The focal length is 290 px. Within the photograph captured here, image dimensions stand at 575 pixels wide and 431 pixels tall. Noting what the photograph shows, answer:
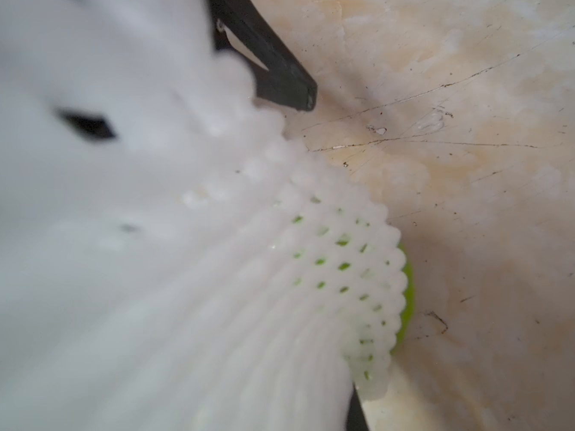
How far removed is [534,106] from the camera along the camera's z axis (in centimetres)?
17.3

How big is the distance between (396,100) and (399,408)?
0.627 feet

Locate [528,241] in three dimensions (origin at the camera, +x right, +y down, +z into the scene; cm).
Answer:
(13.5, 1.4, 14.5)

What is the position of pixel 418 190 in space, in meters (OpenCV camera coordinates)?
(0.087, -0.015, 0.180)

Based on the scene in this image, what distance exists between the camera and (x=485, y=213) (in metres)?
0.159

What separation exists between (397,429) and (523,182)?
0.490ft

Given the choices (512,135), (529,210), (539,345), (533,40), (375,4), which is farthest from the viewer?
(375,4)

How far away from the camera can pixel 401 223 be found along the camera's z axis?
0.575 ft

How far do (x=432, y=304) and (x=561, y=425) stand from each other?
0.071 metres

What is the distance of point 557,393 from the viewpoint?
117mm

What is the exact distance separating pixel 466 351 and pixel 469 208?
3.03 inches

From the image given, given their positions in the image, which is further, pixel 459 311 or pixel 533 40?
pixel 533 40

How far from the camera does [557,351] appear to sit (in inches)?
4.83

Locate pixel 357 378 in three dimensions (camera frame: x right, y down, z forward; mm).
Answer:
(25, 53, 96)

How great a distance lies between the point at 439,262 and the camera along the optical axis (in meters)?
0.158

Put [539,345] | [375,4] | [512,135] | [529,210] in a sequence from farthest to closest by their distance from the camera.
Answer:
[375,4]
[512,135]
[529,210]
[539,345]

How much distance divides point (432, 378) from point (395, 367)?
0.019 meters

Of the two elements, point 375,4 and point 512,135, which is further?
point 375,4

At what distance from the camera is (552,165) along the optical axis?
0.155 metres

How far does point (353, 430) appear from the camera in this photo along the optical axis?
66 millimetres

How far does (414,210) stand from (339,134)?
8.1 cm

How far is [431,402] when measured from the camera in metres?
0.135

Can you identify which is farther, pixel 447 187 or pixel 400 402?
pixel 447 187
